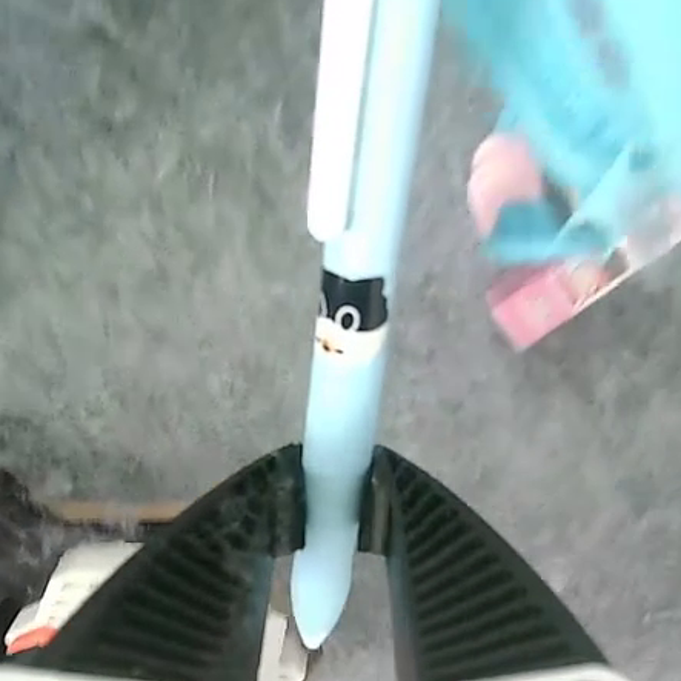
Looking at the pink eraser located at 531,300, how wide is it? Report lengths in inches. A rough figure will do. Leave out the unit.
1
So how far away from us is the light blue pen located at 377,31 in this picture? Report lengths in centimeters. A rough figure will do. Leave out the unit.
9
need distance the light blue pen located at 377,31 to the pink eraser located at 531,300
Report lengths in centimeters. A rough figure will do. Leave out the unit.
11
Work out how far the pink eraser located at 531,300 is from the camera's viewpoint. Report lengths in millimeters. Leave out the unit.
189
